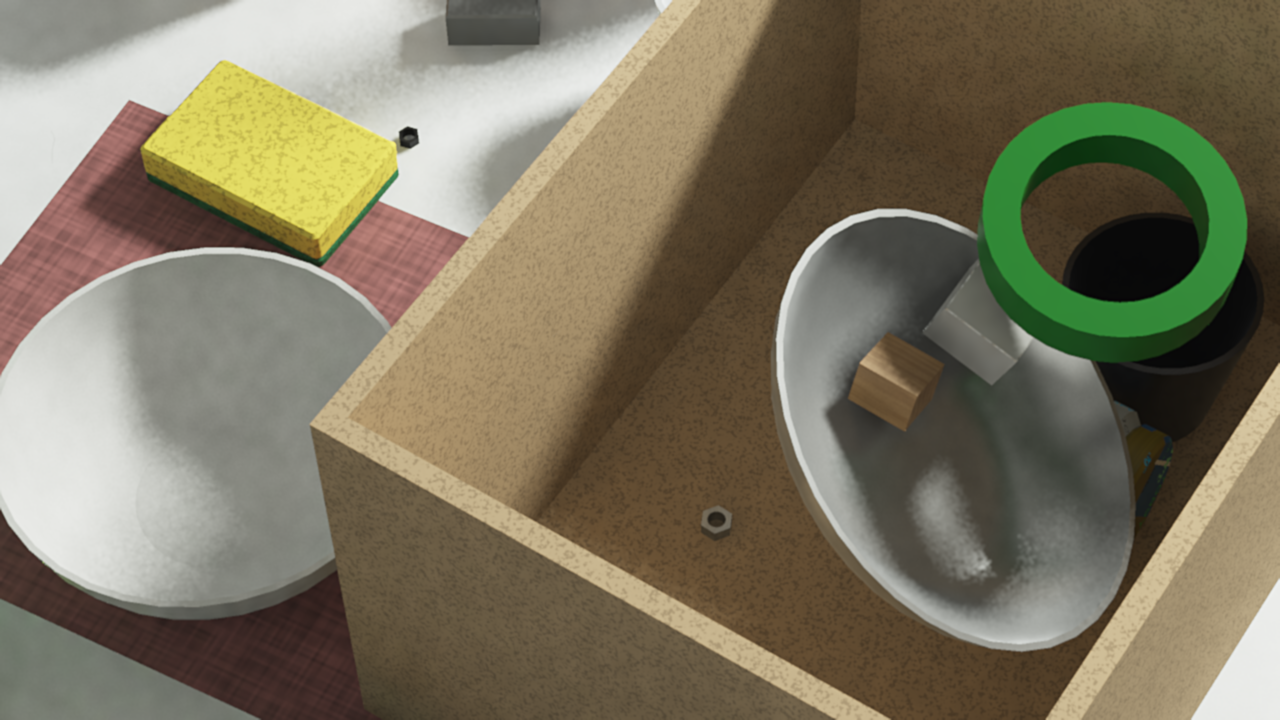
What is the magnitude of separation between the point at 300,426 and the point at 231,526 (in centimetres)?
5.9

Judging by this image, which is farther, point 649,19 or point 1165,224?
point 649,19

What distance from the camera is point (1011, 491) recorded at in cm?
130.8

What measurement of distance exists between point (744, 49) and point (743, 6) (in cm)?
2.9

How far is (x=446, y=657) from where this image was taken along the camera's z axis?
49.10 inches

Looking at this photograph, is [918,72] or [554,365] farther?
[918,72]

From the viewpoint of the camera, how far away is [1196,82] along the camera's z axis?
1353mm

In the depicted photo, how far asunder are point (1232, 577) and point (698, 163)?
0.970 feet

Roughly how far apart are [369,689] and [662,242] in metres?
0.232

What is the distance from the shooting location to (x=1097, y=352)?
1.249 meters

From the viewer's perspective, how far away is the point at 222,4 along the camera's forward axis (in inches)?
61.93

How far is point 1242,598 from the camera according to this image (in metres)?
1.296

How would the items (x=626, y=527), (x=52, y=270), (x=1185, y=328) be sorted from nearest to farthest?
(x=1185, y=328) → (x=626, y=527) → (x=52, y=270)

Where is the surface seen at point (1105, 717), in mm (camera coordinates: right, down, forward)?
(168, 129, 1129)

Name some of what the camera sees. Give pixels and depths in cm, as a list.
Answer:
- block (896, 381): 125.6 cm
- bowl (972, 471): 130.3 cm

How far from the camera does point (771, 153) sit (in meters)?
1.436

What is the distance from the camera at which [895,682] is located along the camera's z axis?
1.340 meters

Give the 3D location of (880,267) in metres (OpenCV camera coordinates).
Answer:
(0.100, -0.038, 1.293)
